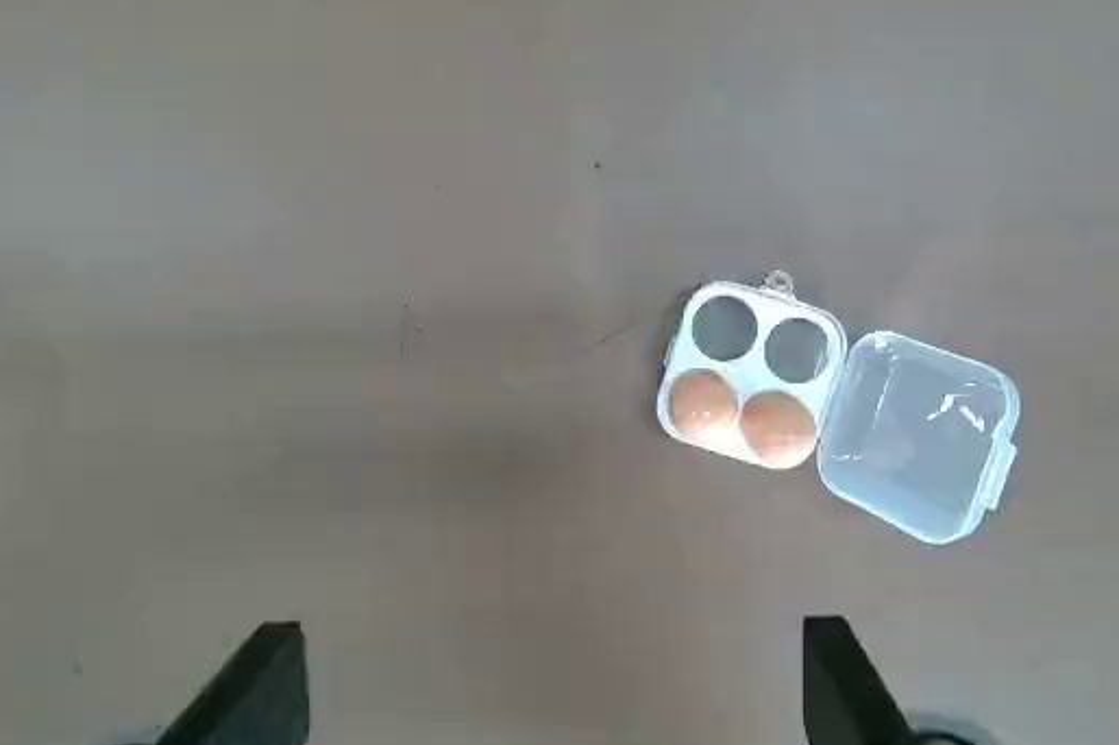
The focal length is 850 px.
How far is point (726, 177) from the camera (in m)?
0.535
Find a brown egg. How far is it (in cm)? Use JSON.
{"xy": [776, 423], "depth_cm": 48.7}
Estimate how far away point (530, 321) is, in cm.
55.3
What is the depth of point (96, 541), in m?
0.589
